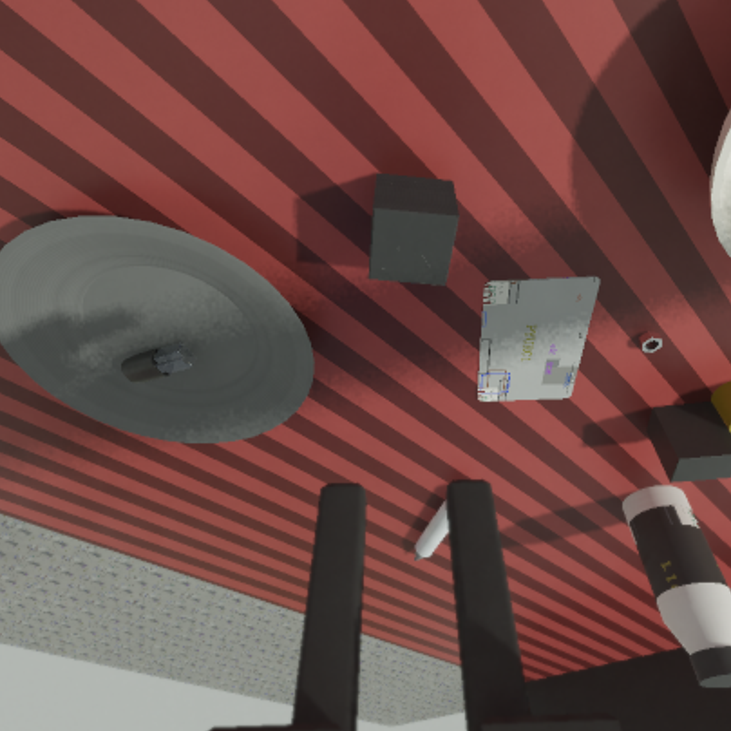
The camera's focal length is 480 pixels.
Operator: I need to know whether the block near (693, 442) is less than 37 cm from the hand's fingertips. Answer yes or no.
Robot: yes
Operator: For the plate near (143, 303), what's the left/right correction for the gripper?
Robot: 12.2 cm to the left
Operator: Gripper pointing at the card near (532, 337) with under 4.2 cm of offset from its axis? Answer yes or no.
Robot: no
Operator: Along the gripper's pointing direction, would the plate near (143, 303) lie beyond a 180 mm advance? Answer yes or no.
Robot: no
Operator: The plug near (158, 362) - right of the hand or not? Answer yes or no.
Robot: no
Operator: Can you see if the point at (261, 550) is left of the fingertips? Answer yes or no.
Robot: yes
